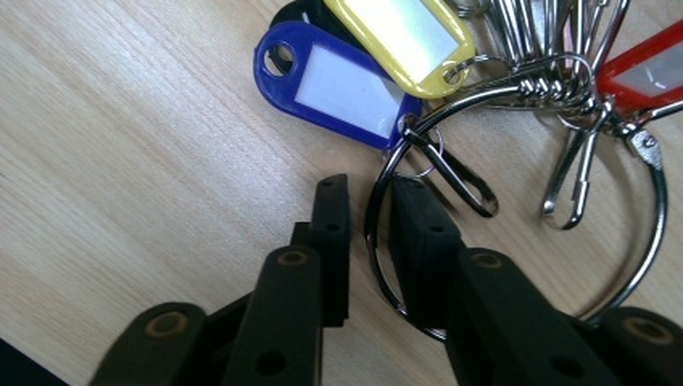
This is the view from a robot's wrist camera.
Prompt: Could you tell me the width of the blue tag at (335, 90) in metres?
Response: 0.023 metres

Prompt: How far is the blue tag at (335, 90) from me, looking through this camera in metres?
Response: 0.098 metres

Prompt: Tell me the actual length of the blue tag at (335, 90). I need it in metres.
Response: 0.043 metres

